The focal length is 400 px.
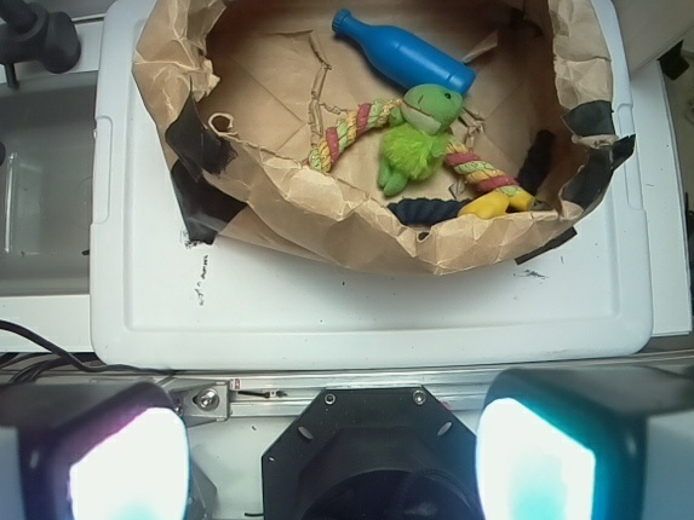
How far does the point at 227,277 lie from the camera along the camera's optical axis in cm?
28.0

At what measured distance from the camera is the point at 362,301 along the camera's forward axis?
282 mm

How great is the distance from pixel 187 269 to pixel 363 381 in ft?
0.489

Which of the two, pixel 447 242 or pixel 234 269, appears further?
pixel 234 269

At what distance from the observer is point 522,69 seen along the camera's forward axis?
284mm

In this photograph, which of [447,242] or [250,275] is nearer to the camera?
[447,242]

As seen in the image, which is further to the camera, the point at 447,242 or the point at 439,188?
the point at 439,188

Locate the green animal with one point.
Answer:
(418, 137)

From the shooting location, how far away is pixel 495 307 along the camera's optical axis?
0.944 feet

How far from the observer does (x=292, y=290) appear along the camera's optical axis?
28.1 centimetres

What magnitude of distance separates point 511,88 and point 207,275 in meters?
0.255

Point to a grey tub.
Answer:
(24, 200)

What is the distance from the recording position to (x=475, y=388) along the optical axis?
0.283 m

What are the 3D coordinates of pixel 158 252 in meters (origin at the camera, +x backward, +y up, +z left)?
(-0.280, 0.006, 0.137)

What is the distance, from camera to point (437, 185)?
0.275 m

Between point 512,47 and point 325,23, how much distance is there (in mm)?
138

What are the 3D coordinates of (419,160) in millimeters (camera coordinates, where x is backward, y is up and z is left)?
(-258, 64, -47)

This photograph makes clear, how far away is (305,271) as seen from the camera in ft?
0.926

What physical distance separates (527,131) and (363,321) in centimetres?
17.5
